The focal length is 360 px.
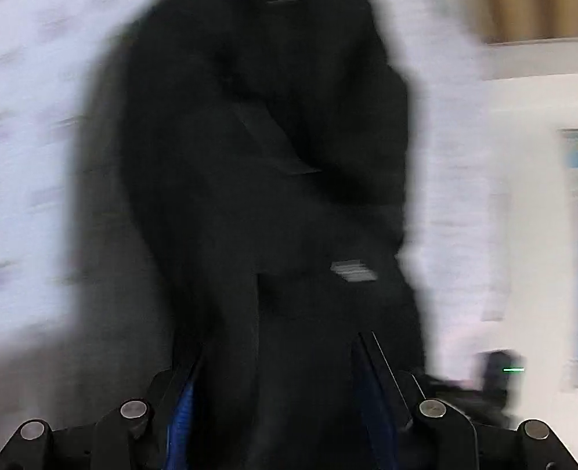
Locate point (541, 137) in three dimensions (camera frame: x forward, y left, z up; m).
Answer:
(0.935, -0.827, 0.328)

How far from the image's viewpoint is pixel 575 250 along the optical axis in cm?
81.8

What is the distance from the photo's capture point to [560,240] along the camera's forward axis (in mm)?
852

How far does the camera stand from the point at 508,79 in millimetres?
922

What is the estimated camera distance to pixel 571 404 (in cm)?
70.8

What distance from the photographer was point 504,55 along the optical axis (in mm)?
932

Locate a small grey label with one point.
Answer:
(351,268)

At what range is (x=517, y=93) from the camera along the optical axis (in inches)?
37.37

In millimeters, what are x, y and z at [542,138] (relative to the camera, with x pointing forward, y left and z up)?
(931, -831, 322)

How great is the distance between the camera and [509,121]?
3.285 ft

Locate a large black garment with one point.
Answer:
(268, 111)

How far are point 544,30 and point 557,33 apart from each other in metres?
0.056

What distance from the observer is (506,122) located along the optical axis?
1006 mm

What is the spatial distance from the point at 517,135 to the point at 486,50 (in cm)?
31.3

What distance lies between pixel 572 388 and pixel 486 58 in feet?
3.520
